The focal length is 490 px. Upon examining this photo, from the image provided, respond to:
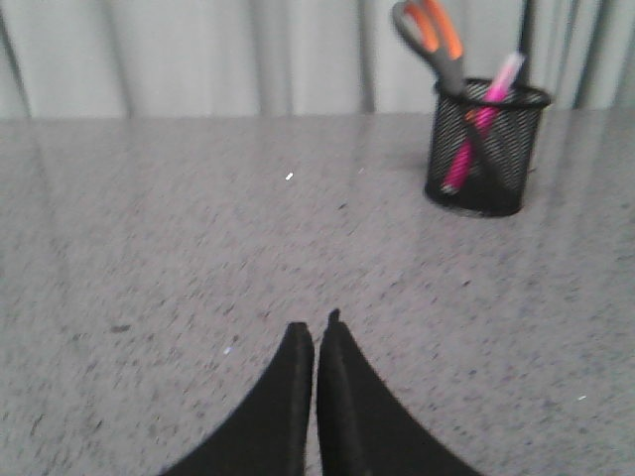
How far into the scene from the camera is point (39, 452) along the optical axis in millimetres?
189

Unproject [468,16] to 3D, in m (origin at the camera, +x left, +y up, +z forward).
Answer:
(-0.192, 0.257, 0.628)

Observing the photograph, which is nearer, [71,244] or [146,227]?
[71,244]

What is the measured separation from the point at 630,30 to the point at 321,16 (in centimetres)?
43.6

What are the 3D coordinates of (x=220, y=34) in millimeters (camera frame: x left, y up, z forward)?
(108, 204, 545)

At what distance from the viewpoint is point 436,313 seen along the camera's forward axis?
0.28 m

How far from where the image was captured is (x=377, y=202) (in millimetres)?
397

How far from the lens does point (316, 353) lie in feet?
0.53

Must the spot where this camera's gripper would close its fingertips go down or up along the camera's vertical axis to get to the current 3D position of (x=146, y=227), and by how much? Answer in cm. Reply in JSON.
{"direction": "up", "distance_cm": 2.7}

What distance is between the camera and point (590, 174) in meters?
0.47

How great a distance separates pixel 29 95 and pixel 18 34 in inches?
2.53

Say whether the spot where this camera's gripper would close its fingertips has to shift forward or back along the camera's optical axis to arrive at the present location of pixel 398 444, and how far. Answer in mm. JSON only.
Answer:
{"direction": "back", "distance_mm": 48}

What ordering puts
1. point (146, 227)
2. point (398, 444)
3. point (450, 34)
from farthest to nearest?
point (450, 34) > point (146, 227) > point (398, 444)

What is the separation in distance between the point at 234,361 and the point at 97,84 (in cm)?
43.1

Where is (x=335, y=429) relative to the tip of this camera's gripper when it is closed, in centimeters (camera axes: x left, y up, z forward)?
(-0.3, -0.2, -3.5)

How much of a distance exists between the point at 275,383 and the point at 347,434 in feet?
0.06

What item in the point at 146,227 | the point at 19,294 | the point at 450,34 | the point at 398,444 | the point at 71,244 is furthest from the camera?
the point at 450,34

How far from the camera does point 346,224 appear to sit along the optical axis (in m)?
0.36

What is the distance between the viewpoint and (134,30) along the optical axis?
0.54m

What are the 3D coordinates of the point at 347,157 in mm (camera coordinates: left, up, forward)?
(-30, 61, 490)

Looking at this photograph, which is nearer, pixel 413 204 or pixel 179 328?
pixel 179 328

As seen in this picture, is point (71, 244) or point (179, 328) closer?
point (179, 328)

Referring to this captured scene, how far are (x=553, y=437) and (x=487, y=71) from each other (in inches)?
22.27

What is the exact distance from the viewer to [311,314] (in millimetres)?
269

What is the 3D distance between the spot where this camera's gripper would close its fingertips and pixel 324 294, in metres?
0.17

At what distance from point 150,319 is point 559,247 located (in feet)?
0.90

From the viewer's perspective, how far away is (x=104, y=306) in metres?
0.27
